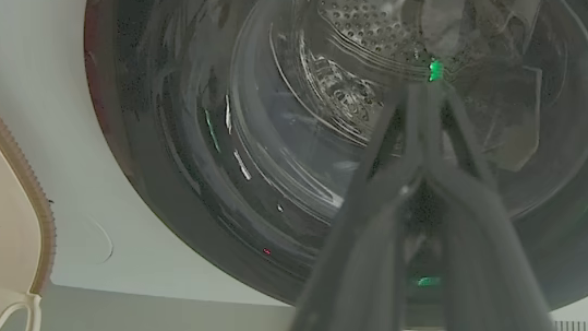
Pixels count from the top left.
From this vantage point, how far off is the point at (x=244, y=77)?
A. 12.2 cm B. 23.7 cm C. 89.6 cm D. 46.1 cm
D
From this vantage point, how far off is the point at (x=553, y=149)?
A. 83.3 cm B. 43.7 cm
B
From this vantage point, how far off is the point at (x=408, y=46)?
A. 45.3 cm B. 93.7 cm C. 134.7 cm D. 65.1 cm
A
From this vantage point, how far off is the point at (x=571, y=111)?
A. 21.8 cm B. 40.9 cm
B
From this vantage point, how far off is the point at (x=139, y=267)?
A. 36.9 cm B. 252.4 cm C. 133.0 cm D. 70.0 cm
D
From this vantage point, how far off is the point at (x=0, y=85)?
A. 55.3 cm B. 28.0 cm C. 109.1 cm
A
